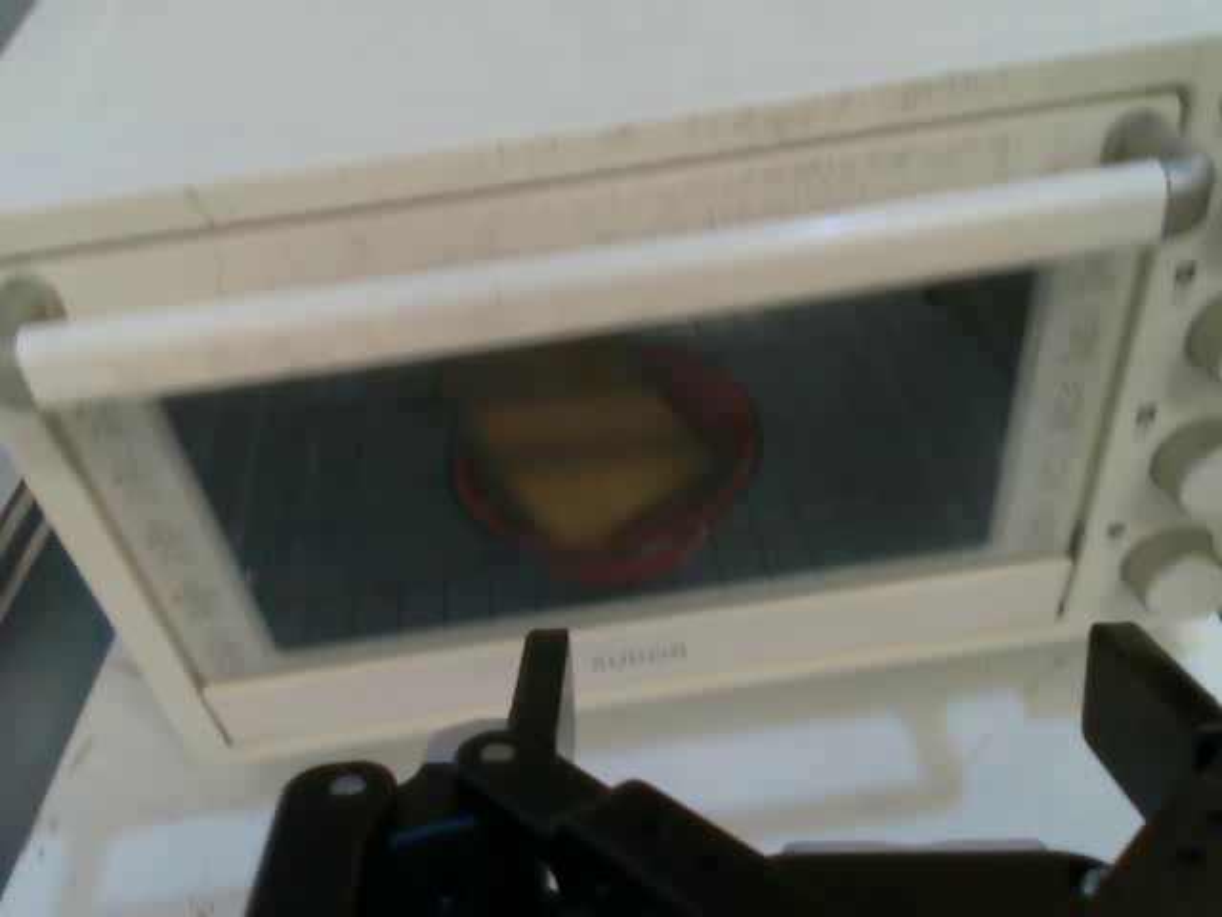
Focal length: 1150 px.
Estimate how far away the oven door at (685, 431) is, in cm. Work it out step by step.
Physical size ≈ 38.8 cm
Endpoints: (64, 538), (1118, 358)
Apparent size = √((1118 - 64)² + (538 - 358)²) = 1069 px
Depth = focal length · physical size / apparent size = 1150 · 38.8 / 1069 = 41.7 cm
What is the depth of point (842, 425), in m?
0.449
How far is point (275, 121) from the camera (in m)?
0.387
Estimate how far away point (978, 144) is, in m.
0.376
